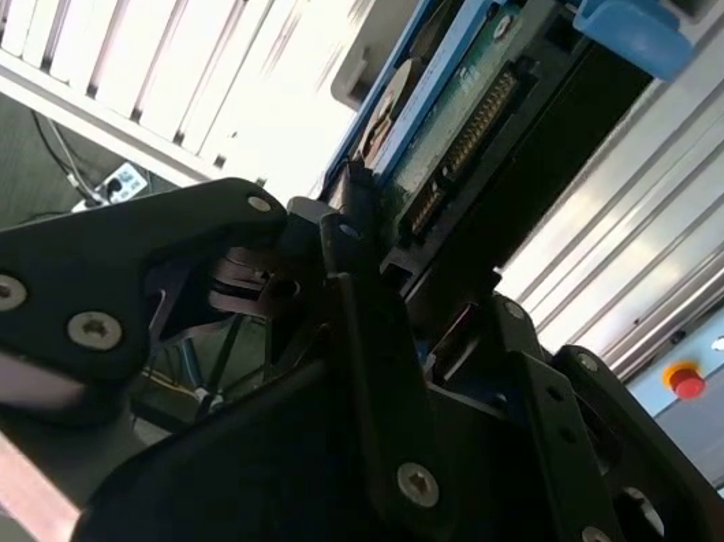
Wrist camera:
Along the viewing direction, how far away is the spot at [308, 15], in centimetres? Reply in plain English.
Roughly 41.7cm.
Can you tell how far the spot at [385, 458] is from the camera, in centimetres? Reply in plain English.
6.7cm from the camera.
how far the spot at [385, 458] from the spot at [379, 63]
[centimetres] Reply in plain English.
Roughly 40.1cm in a straight line.
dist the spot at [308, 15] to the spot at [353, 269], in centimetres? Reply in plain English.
About 37.4cm, straight-line.
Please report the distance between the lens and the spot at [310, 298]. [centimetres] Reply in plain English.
11.6cm or so.
